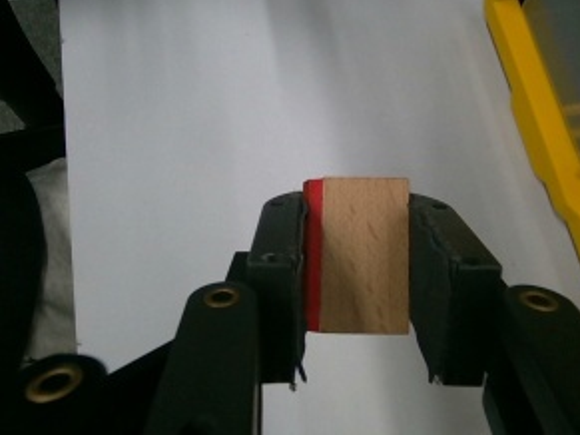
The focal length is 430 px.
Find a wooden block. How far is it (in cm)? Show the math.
Pixel: (355, 226)
Edges: (356, 178), (356, 332)
Span in the image = 332 - 178 = 154 px
Actual span ≈ 2.8 cm
Depth = focal length × actual span / span in the image = 430 × 2.8 / 154 = 7.8 cm
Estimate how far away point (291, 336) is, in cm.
7.0
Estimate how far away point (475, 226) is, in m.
0.263
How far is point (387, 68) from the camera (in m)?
0.290
